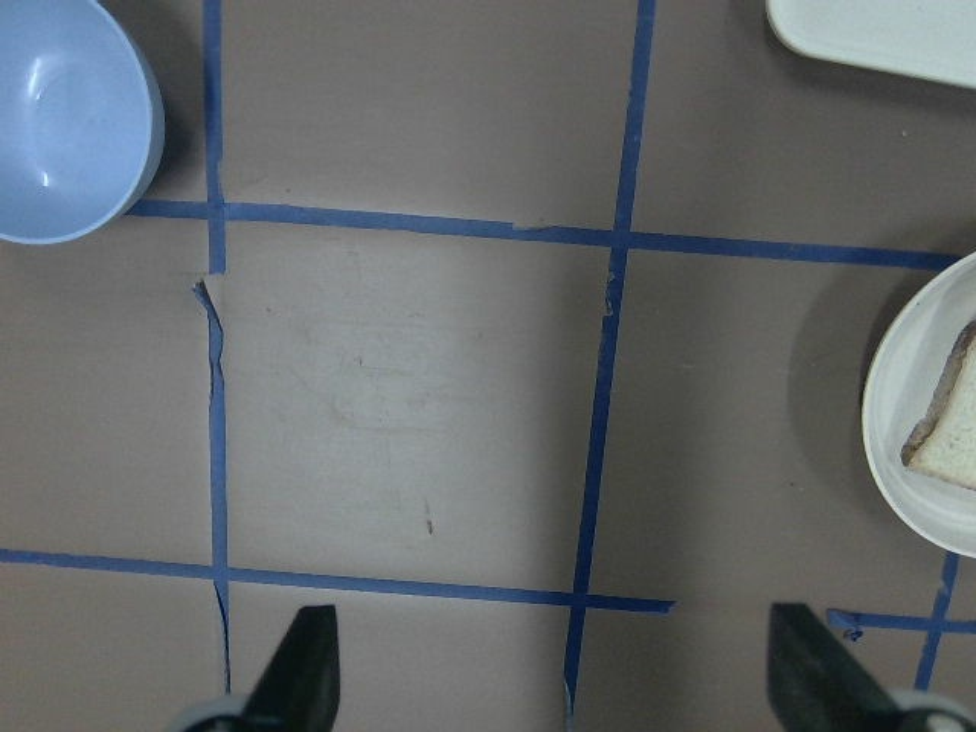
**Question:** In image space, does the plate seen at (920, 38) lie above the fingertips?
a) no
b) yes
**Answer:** b)

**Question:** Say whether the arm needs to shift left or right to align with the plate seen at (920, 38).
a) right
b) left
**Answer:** a)

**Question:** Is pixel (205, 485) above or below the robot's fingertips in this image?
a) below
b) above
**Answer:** b)

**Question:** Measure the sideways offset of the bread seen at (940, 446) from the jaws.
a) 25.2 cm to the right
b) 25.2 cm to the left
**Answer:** a)

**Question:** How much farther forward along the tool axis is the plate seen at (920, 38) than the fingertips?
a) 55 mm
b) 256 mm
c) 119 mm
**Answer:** b)

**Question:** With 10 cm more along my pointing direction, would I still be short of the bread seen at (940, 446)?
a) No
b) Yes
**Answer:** b)

